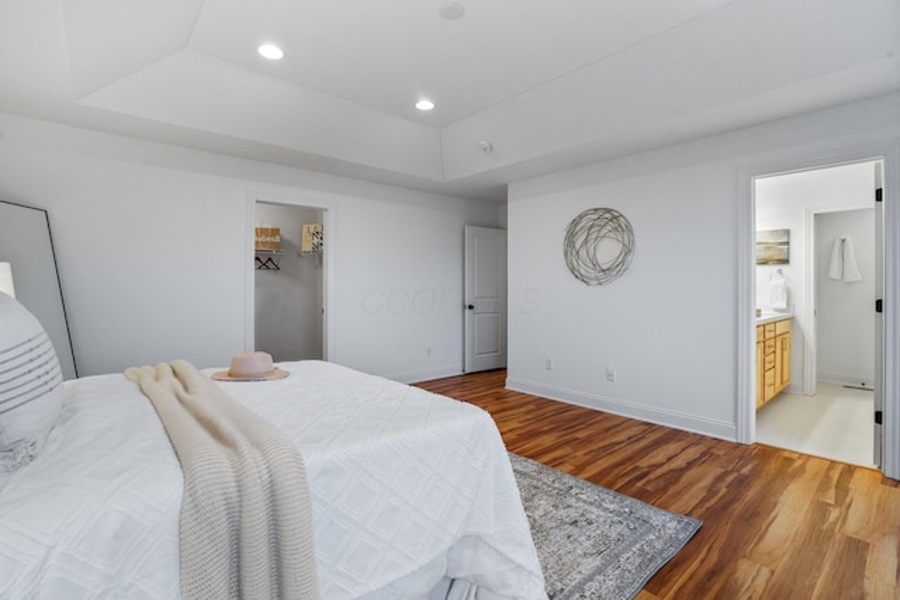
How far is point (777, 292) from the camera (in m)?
4.723
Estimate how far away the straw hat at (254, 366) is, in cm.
204.7
